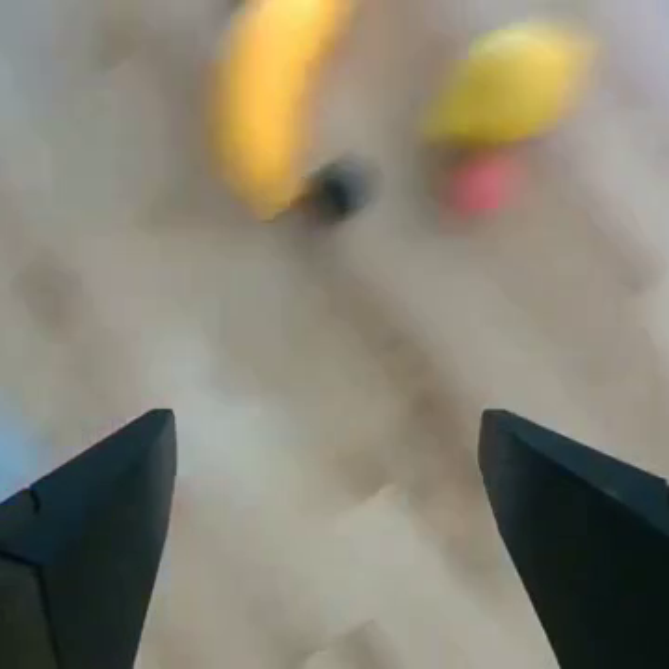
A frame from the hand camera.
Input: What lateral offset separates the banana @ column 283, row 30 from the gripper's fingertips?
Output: 13 mm to the left
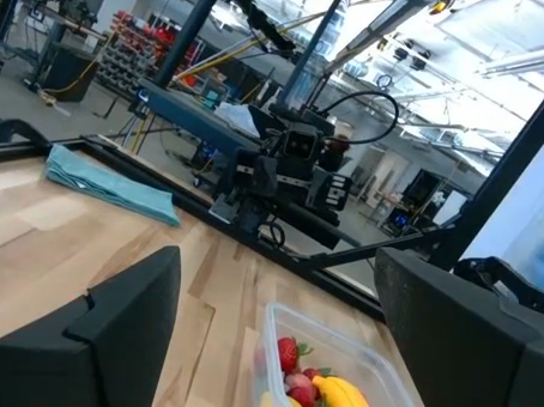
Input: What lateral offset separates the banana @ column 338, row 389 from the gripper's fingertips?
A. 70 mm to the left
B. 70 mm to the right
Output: B
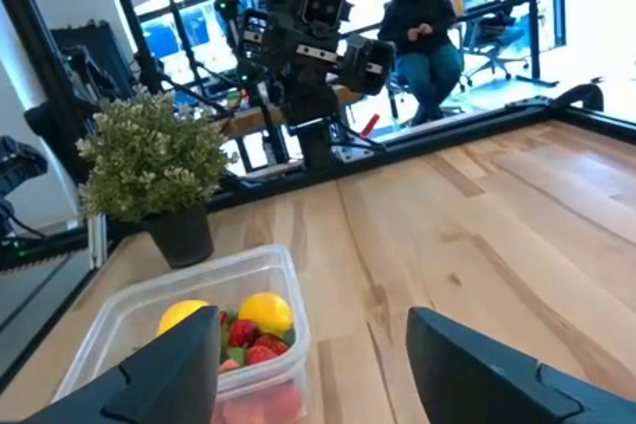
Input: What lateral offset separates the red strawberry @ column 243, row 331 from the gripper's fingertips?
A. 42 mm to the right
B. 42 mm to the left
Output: B
